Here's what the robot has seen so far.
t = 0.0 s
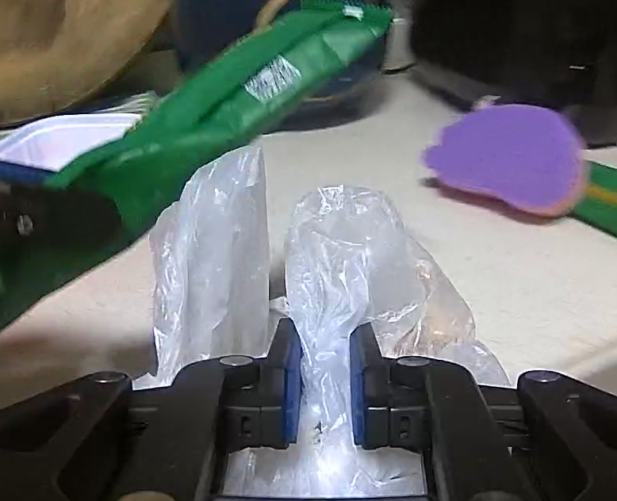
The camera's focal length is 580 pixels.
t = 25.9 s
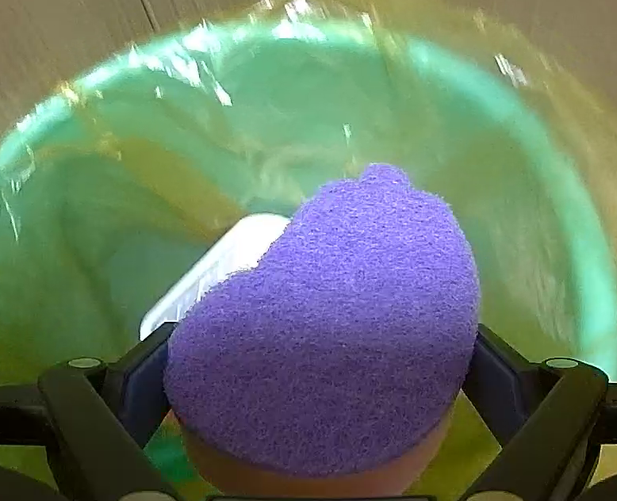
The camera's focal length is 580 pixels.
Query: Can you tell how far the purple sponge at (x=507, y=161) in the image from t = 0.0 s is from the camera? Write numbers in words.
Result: thirty-eight centimetres
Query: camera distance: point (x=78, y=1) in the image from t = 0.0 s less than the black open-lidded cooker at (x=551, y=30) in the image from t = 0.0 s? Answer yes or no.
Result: no
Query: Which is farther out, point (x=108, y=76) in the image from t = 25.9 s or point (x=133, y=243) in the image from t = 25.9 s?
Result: point (x=133, y=243) in the image from t = 25.9 s
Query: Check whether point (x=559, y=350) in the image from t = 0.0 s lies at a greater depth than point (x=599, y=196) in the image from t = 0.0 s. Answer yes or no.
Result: no
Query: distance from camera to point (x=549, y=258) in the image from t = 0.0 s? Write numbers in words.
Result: thirty-five centimetres
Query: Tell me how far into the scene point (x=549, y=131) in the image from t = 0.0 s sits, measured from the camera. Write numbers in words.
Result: thirty-seven centimetres
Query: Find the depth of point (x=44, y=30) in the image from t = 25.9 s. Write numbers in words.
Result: twenty-nine centimetres
